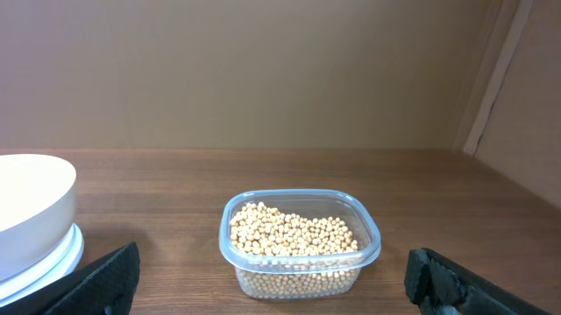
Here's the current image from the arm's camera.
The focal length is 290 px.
the bowl at pixel (38,176) left-right relation to gripper:
left
the container at pixel (277,276) vertical offset from gripper line, gripper frame:
down: 139 mm
the container at pixel (277,276) forward distance from tips along the gripper's axis:
121 mm
